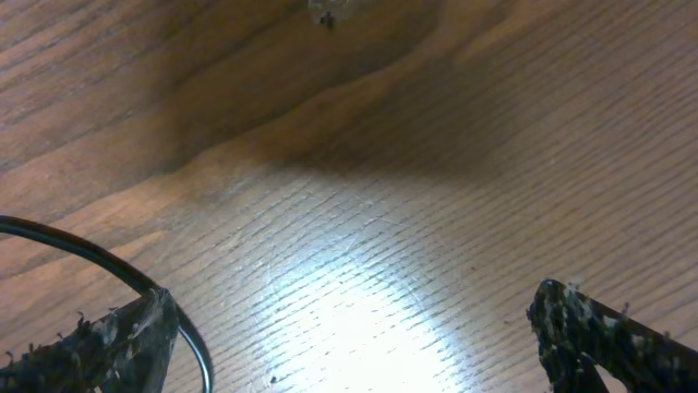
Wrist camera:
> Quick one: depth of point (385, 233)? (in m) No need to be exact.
around 0.15 m
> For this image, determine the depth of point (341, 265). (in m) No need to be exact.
around 0.15 m
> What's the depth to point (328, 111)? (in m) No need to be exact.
around 0.14 m
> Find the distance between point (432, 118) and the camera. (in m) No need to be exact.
around 0.14 m
